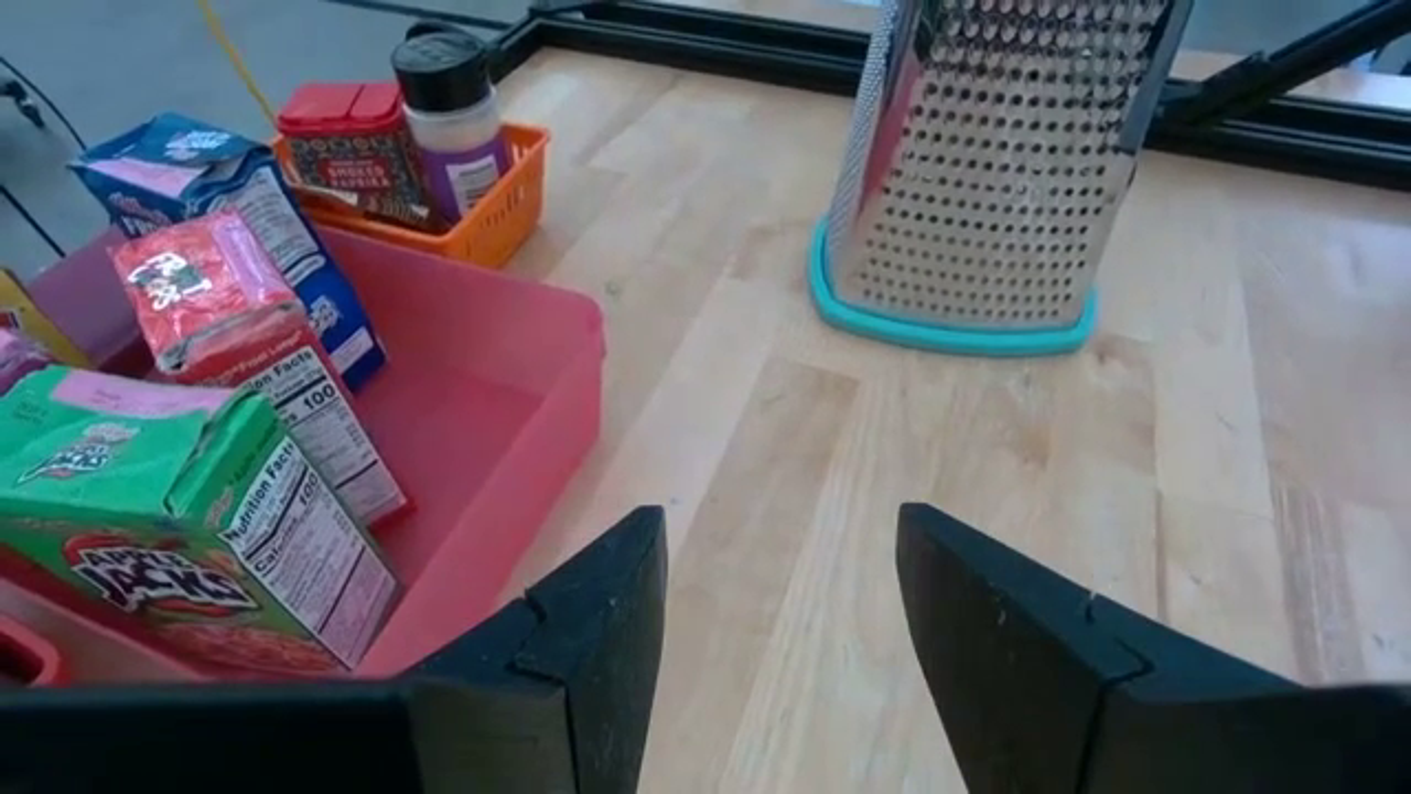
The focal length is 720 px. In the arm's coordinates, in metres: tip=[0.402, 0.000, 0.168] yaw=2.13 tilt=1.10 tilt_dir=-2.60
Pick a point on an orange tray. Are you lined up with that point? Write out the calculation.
Orange tray: at (481, 241)
Going straight down, the gripper lands: below the image
Offset right in the image ≈ -0.130 m
Offset up in the image ≈ 0.263 m
Image right, in the arm's axes = (cos(yaw), sin(yaw)) = (cos(2.13), sin(2.13)) = (-0.531, 0.848)
Image up, in the arm's axes = (-sin(yaw), cos(yaw)) = (-0.848, -0.531)
Move = offset right * image right + offset up * image up = -0.130 * (-0.531, 0.848) + 0.263 * (-0.848, -0.531) = (-0.154, -0.250) m
Target = tip + move = (0.402, 0.000) + (-0.154, -0.250) = (0.248, -0.250) m
Length of the move = sqrt((-0.154)^2 + (-0.250)^2) = 0.294 m
Lined up (within 0.02 m)? 0.294 >= 0.02, so no
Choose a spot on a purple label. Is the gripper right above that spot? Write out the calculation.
Purple label: at (464, 173)
Going straight down, the gripper lands: below the image
Offset right in the image ≈ -0.138 m
Offset up in the image ≈ 0.285 m
Image right, in the arm's axes = (cos(yaw), sin(yaw)) = (cos(2.13), sin(2.13)) = (-0.531, 0.848)
Image up, in the arm's axes = (-sin(yaw), cos(yaw)) = (-0.848, -0.531)
Move = offset right * image right + offset up * image up = -0.138 * (-0.531, 0.848) + 0.285 * (-0.848, -0.531) = (-0.168, -0.268) m
Target = tip + move = (0.402, 0.000) + (-0.168, -0.268) = (0.234, -0.268) m
Length of the move = sqrt((-0.168)^2 + (-0.268)^2) = 0.316 m
Lined up (within 0.02 m)? 0.316 >= 0.02, so no
